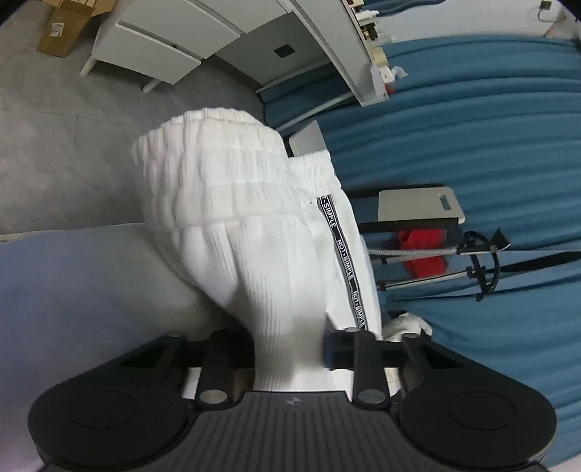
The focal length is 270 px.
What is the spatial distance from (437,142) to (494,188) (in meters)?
0.41

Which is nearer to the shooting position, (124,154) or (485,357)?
(124,154)

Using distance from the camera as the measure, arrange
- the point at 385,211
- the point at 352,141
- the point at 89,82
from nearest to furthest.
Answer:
the point at 89,82 < the point at 385,211 < the point at 352,141

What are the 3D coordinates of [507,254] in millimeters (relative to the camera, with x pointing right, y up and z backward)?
(1180, -15, -1159)

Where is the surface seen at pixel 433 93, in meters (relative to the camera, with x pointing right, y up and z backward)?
(0.821, 0.929, -1.250)

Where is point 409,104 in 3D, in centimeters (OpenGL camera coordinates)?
(68.7, 87.6, -133.7)

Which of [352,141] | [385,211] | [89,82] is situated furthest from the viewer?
[352,141]

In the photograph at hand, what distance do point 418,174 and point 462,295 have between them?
0.71 m

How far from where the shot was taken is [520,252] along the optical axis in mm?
1120

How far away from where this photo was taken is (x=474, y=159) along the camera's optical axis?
119.8 cm

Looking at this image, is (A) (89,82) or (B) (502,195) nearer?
(A) (89,82)

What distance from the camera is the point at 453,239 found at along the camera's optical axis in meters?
1.25

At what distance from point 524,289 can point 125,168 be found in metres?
1.95

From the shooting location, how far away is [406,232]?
52.47 inches

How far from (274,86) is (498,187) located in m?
1.52

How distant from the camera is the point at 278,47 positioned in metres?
1.23

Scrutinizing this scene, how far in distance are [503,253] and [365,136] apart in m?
1.05

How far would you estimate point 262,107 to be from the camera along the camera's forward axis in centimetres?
165.2

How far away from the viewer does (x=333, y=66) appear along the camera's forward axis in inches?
56.58

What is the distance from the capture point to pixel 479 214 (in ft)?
4.00

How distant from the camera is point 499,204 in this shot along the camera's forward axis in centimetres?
115.4

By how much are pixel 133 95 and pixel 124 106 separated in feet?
0.25

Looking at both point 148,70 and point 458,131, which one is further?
point 458,131
